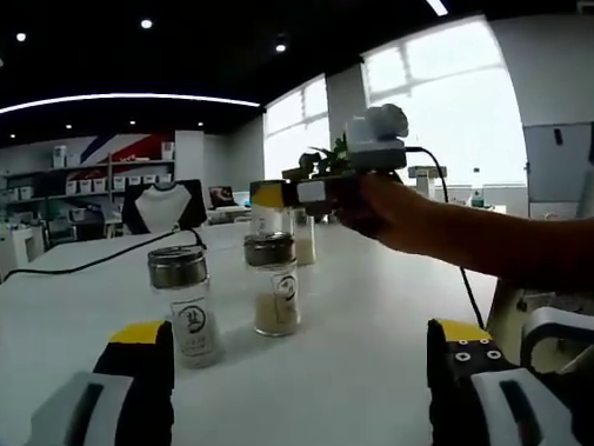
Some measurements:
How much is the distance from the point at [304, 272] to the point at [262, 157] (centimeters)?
That's roughly 429.2 cm.
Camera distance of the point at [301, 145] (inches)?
Somewhere near 143.3 in.
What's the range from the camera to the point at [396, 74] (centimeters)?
Close to 226.3 cm.
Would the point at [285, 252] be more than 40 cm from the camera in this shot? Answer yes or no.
no
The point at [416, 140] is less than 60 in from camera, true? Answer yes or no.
no
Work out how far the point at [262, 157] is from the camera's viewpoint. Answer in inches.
It's roughly 174.6 in from the lens.
